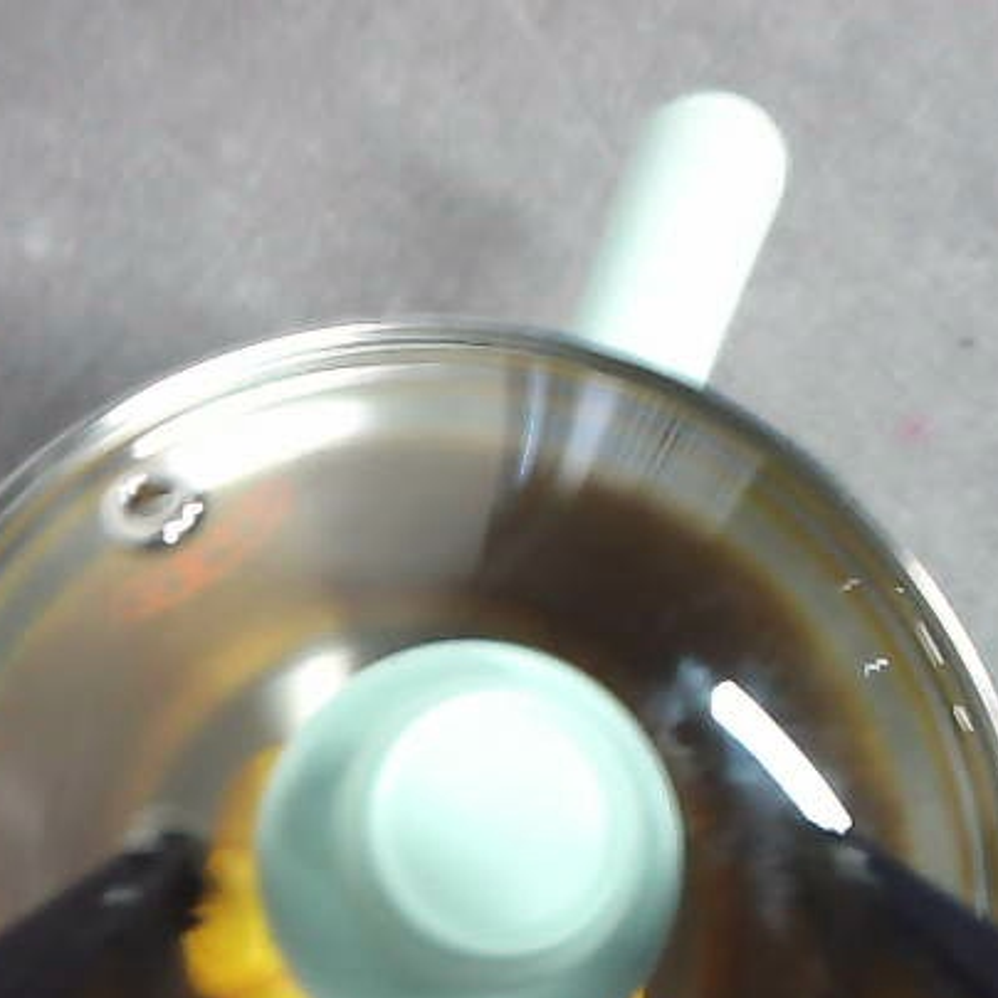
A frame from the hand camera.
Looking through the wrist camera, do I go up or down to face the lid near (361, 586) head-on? up
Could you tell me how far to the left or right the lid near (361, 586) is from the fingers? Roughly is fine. 2 centimeters to the left
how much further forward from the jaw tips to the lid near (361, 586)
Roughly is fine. around 5 centimeters
